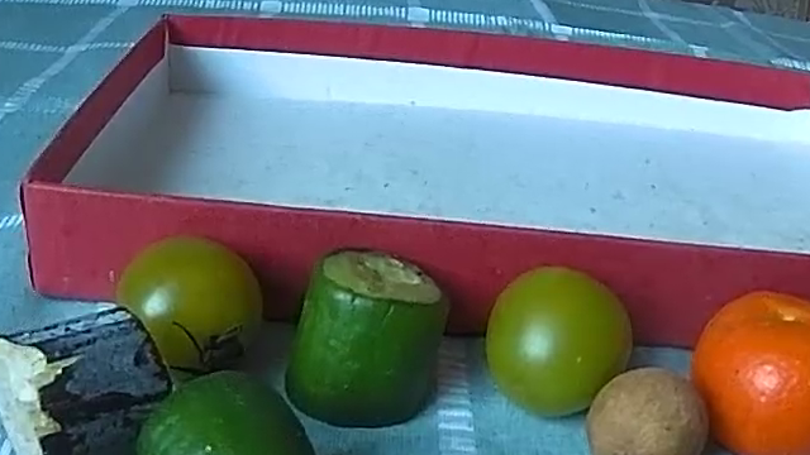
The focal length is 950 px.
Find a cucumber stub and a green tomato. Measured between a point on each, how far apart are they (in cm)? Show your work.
Cucumber stub: at (367, 338), depth ≈ 20.2 cm
Green tomato: at (190, 287), depth ≈ 21.0 cm
Offset across the image ≈ 4.0 cm
Depth offset = 21.0 - 20.2 = 0.8 cm
Straight-line distance = sqrt(offset across the image^2 + depth offset^2) = sqrt(4.0^2 + 0.8^2) = 4.1 cm
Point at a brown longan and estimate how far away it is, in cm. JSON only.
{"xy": [649, 429], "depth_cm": 18.5}
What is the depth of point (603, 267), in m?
0.22
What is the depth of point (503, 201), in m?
0.31
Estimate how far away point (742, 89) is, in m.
0.39
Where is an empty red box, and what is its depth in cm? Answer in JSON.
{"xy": [495, 149], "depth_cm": 35.3}
